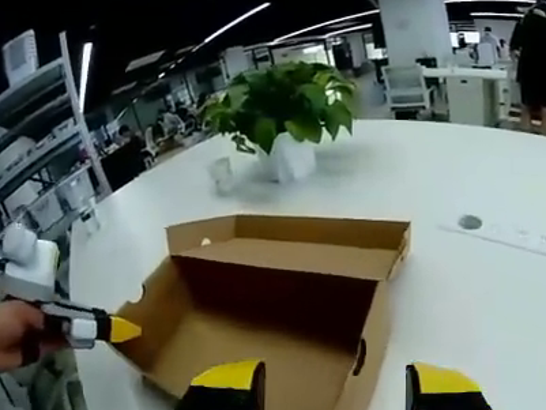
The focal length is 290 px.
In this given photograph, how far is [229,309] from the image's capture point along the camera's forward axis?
374 millimetres

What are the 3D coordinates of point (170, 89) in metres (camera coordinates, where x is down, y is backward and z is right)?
(-2.369, -5.366, -2.191)

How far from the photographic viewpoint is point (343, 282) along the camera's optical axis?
0.810 ft

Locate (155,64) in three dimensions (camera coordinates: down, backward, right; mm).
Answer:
(-2859, -5095, -2529)

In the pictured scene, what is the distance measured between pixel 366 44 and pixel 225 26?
281.2cm

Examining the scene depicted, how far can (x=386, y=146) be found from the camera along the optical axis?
77.0 centimetres

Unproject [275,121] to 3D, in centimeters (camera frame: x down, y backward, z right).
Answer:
(-17.7, -59.8, 0.1)

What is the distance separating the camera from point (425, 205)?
45.3 cm

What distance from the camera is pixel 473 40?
3.96 metres

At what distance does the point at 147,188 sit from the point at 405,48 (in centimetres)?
506.8

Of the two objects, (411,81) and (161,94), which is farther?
(161,94)

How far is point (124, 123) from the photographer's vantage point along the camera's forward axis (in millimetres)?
5070

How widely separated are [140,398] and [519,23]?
9.967ft

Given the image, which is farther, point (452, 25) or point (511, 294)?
point (452, 25)

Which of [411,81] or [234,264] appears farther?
[411,81]

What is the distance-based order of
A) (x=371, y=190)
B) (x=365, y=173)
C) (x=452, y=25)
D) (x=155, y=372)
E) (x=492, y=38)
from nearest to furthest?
(x=155, y=372)
(x=371, y=190)
(x=365, y=173)
(x=492, y=38)
(x=452, y=25)

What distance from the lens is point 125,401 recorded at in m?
0.28

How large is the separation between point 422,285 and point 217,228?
1.053ft

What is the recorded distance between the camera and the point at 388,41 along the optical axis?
446.4 centimetres

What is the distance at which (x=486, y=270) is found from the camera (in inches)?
11.07

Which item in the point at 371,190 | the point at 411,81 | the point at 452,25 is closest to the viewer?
the point at 371,190

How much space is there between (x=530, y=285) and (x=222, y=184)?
722 mm

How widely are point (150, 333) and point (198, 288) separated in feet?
0.32
